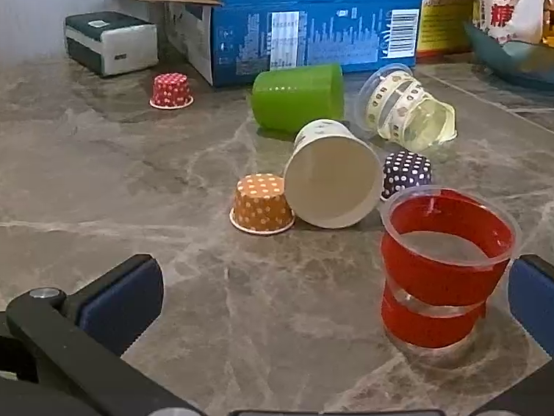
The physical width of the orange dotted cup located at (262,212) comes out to 40 mm.
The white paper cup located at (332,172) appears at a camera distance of 386 mm.
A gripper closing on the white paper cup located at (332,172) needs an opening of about 70 mm.
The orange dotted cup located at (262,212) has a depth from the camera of 382 mm.
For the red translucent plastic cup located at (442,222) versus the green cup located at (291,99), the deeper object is the green cup.
